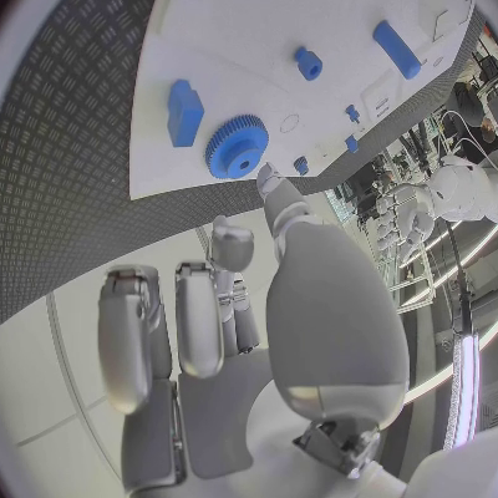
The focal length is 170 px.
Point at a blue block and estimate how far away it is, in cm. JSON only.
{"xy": [186, 110], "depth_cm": 6.5}
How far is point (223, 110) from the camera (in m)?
0.105
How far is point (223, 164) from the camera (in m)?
0.139
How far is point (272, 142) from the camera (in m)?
0.177
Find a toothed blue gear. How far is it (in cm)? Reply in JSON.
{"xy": [239, 143], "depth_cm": 12.7}
